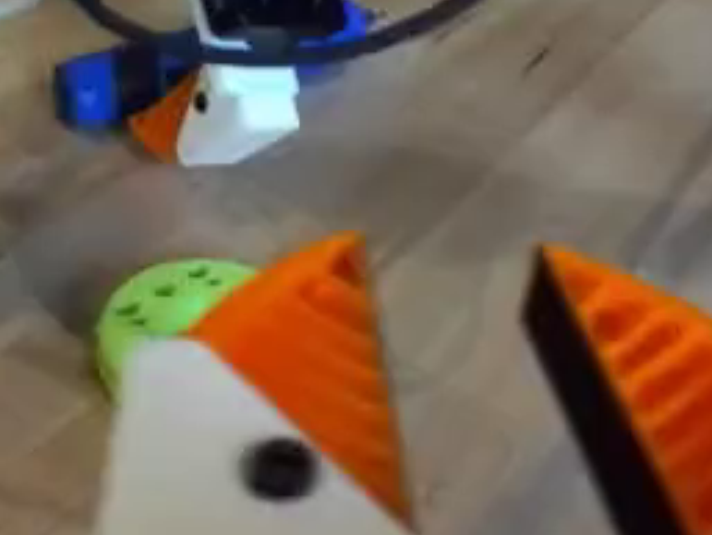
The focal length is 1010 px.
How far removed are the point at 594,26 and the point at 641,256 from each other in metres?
0.287

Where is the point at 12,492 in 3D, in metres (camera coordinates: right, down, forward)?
(-0.119, 0.078, 0.340)

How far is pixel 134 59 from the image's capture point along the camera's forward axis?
0.525 meters

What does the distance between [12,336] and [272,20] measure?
0.169 m

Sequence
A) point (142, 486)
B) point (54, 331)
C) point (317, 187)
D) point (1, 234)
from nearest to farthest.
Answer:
point (142, 486) < point (54, 331) < point (1, 234) < point (317, 187)

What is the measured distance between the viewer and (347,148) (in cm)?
56.4

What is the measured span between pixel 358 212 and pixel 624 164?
0.564 feet

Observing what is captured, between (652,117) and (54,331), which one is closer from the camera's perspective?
(54,331)

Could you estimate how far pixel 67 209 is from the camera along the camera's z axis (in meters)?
0.477

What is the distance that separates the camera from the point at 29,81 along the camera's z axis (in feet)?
1.875

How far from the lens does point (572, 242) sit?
52.5cm

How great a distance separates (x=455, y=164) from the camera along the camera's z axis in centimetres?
56.8

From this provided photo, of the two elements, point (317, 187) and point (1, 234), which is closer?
point (1, 234)

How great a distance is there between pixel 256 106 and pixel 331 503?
37.2cm

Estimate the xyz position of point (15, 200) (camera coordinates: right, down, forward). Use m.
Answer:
(-0.167, -0.032, 0.477)

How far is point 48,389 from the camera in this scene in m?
0.382

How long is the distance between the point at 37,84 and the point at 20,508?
0.310 metres

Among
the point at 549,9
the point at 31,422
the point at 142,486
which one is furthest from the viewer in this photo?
the point at 549,9

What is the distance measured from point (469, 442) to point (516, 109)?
287 mm

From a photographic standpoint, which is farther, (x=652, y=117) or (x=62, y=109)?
(x=652, y=117)

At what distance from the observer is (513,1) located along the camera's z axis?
0.774 metres

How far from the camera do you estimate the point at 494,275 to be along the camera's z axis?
490 millimetres

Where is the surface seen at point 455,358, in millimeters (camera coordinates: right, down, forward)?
(41, 38, 438)
